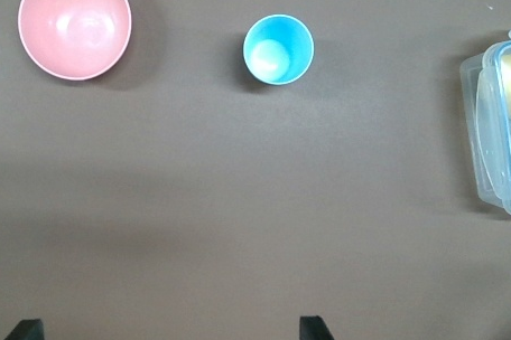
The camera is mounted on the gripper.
1. How wide should I open the fingers to get around the blue bowl at <278, 43>, in m?
0.082
2. So how far away from us is the blue bowl at <278, 43> in this picture, in m?
0.544
